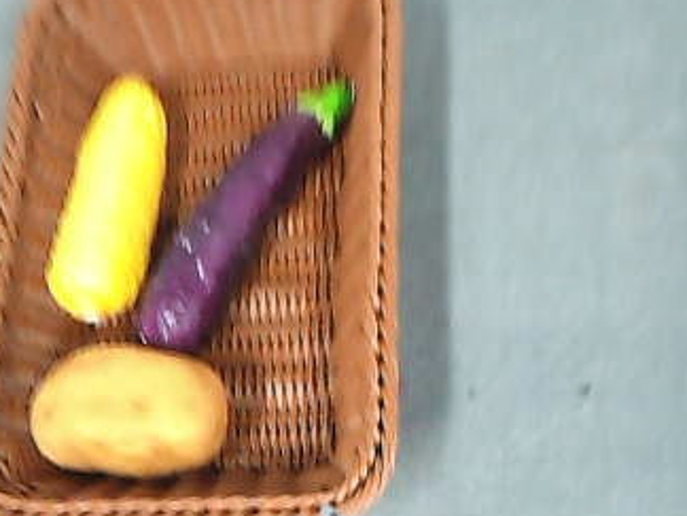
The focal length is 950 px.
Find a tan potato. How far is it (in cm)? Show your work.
Pixel: (134, 413)
Edges: (33, 399), (225, 422)
Apparent span = sqrt((225 - 33)^2 + (422 - 399)^2) = 193 px
True span ≈ 8.3 cm
Distance = focal length * true span / apparent span = 950 * 8.3 / 193 = 40.9 cm
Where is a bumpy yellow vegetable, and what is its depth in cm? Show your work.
Pixel: (107, 224)
Edges: (72, 188), (158, 211)
Apparent span = sqrt((158 - 72)^2 + (211 - 188)^2) = 89 px
True span ≈ 4.2 cm
Distance = focal length * true span / apparent span = 950 * 4.2 / 89 = 44.8 cm
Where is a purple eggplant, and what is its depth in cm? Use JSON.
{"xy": [196, 277], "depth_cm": 43.3}
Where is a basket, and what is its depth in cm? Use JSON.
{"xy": [230, 32], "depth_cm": 50.0}
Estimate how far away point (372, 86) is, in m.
0.45
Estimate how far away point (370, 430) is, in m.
0.39
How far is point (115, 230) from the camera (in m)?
0.45
